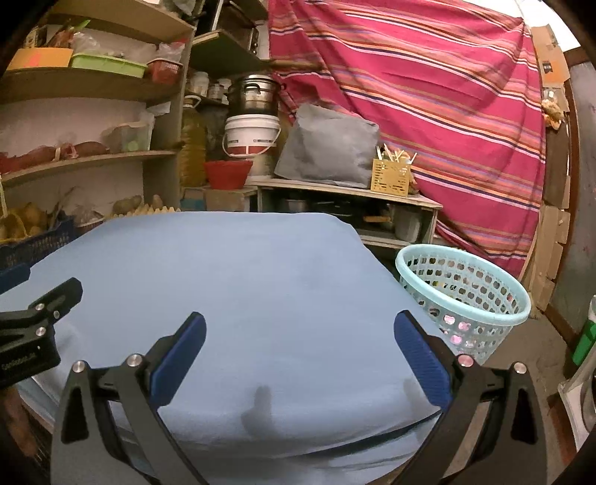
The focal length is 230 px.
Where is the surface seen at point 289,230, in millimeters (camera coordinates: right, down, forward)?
(-21, -34, 508)

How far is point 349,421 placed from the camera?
0.402 feet

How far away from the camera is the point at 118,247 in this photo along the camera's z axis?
365mm

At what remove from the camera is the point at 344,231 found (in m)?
0.509

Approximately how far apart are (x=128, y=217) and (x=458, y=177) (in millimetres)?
1473

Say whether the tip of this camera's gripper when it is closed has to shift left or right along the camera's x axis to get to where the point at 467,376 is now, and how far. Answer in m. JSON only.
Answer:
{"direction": "right", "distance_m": 0.057}

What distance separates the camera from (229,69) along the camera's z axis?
1.059 m

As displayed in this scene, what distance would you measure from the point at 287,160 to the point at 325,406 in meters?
1.092

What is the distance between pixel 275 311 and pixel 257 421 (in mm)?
125

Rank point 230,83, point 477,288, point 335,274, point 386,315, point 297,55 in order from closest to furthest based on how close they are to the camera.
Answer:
point 386,315 → point 335,274 → point 477,288 → point 297,55 → point 230,83

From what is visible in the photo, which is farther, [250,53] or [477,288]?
[250,53]

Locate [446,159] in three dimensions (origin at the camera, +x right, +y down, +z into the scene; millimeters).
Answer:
(781, -452, 968)

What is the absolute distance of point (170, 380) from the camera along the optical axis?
0.218 feet

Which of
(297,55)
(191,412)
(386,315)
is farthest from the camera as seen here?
(297,55)

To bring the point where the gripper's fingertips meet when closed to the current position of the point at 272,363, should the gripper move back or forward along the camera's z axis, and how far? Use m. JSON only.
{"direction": "forward", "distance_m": 0.039}

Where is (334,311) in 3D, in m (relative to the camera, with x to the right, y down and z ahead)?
(0.039, 0.071, 0.238)

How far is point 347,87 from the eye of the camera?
102.2 centimetres

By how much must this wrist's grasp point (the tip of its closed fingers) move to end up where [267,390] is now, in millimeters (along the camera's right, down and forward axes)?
(-24, 69, 13)

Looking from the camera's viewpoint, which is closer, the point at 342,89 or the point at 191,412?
the point at 191,412

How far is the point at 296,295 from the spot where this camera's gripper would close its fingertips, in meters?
0.139

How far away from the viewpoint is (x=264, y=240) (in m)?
0.437

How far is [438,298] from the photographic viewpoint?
223 mm

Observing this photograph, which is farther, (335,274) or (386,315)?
(335,274)

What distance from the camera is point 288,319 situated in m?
0.224

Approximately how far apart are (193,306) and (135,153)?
2.412ft

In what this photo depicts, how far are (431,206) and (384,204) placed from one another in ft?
0.940

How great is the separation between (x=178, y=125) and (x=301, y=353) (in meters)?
1.011
